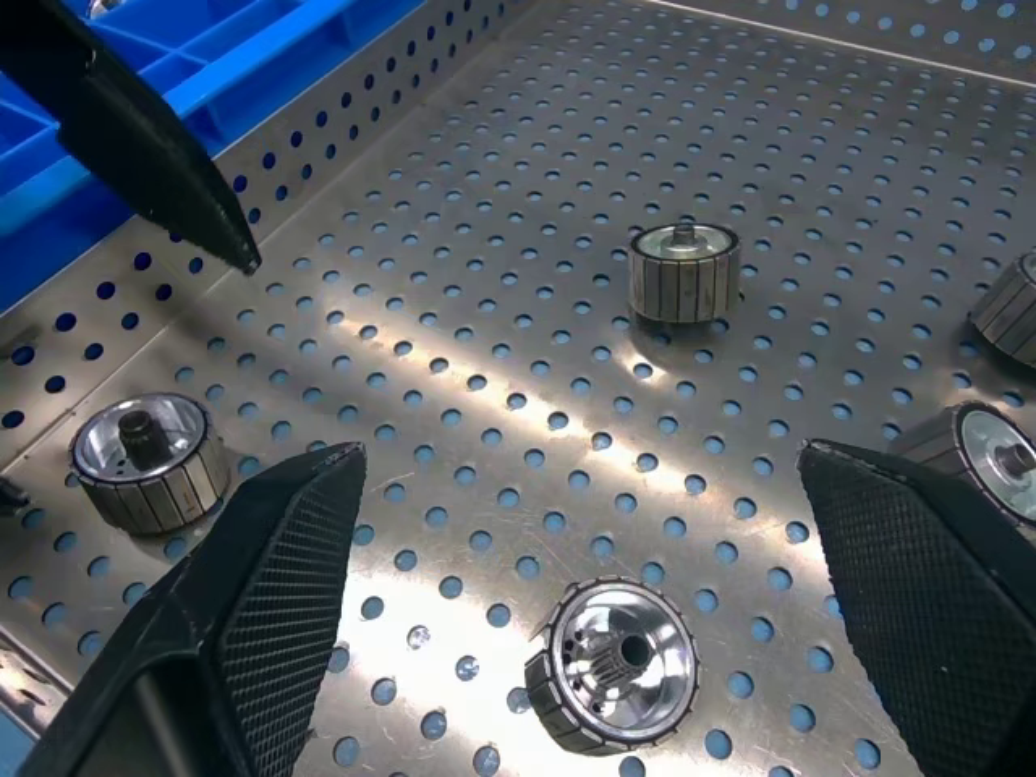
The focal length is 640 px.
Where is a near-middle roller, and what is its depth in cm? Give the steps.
Position in the image: (615, 664)
Opposite edges: (543, 635), (686, 710)
Span in the image = √((686 - 543)² + (710 - 635)²) = 161 px
Physical span ≈ 3.7 cm
Depth = focal length · physical span / span in the image = 640 · 3.7 / 161 = 14.7 cm
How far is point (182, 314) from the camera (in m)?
0.25
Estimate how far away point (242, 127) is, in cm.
25.4
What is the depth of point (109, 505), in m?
0.18
